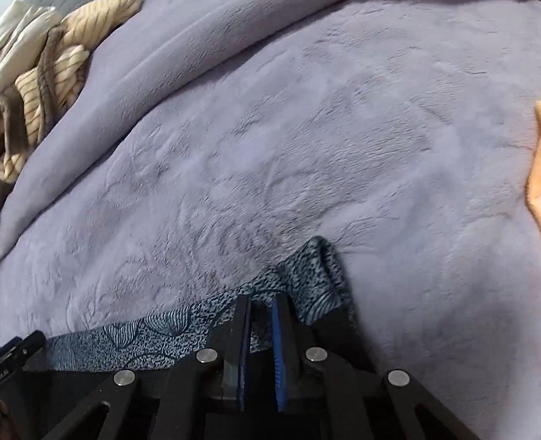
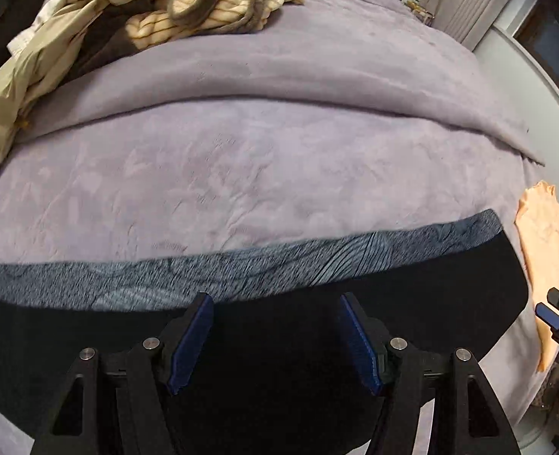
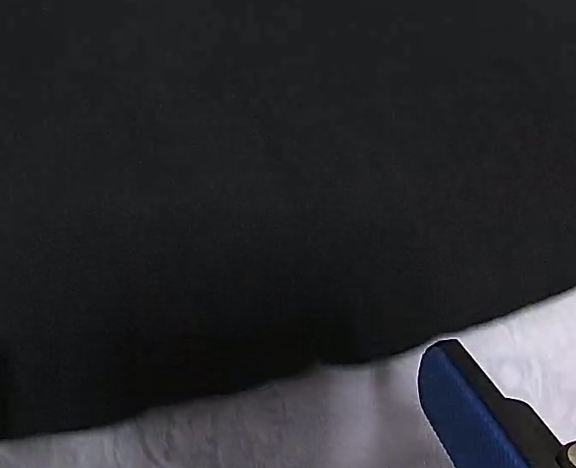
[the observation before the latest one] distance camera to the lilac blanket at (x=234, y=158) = 7.6 inches
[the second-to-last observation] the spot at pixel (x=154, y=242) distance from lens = 6.5 inches
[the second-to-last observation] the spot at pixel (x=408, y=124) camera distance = 9.9 inches
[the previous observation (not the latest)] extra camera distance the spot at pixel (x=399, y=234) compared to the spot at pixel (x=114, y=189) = 1.1 inches
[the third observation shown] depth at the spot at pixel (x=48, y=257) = 5.1 inches
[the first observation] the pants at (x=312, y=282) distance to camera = 4.1 inches
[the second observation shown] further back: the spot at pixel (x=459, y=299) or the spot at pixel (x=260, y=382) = the spot at pixel (x=459, y=299)
